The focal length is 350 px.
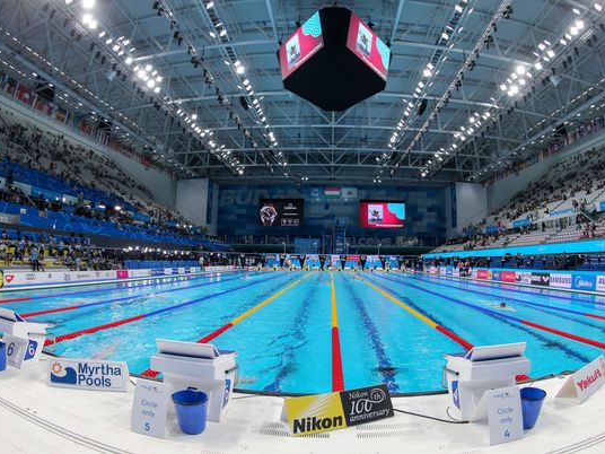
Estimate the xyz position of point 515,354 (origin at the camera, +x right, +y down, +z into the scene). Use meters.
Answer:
(1.61, 0.96, 2.54)

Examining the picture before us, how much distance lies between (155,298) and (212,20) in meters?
10.5

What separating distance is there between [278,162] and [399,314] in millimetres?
27352

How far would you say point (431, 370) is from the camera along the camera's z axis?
3893mm

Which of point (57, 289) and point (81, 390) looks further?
point (57, 289)

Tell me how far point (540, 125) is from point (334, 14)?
23.2 meters

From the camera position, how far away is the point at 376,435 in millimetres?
2288

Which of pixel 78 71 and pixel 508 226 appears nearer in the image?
pixel 78 71

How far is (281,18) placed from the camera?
15.7m

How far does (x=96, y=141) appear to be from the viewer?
29253mm

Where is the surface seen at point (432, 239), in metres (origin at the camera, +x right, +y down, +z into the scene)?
(15.50, 1.54, 40.60)

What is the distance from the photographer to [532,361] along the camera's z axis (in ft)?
13.6

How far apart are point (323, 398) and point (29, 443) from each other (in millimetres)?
1770

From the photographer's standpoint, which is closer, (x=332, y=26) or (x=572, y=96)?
(x=332, y=26)

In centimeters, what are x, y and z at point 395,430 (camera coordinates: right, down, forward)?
(64, 138, 235)

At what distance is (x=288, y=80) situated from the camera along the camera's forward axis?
39.1 feet

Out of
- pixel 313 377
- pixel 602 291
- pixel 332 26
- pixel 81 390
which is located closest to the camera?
pixel 81 390

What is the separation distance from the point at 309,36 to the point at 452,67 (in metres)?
11.8

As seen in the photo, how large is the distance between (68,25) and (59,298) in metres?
10.9

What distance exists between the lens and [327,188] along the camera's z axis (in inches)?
1618

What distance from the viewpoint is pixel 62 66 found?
19.5 meters

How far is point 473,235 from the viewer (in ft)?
114

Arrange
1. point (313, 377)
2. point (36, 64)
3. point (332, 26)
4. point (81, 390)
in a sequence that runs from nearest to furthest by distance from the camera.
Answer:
point (81, 390), point (313, 377), point (332, 26), point (36, 64)
